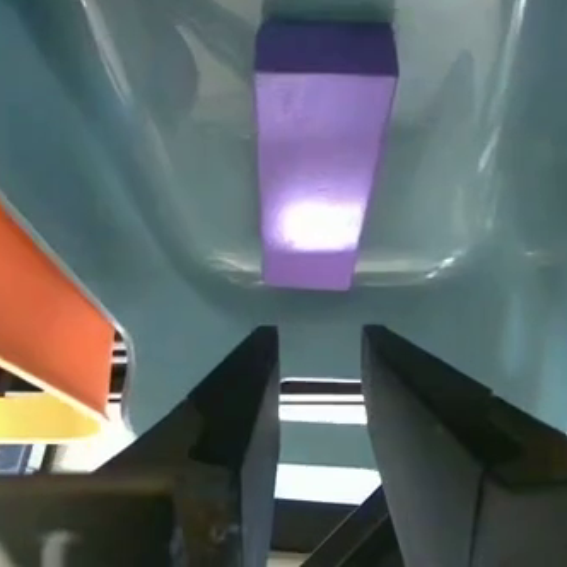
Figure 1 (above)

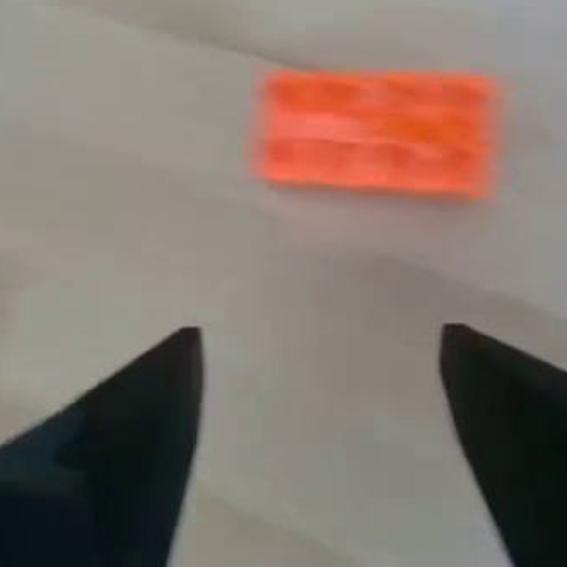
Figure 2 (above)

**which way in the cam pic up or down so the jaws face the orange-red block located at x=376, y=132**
Up

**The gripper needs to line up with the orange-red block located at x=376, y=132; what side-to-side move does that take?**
Right by 1.7 cm

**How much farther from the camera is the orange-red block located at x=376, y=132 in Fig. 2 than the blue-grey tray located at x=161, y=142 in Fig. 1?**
2.6 cm

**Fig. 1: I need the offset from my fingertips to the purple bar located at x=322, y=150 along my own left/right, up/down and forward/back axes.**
Left by 0.2 cm; up by 3.7 cm; forward by 1.1 cm

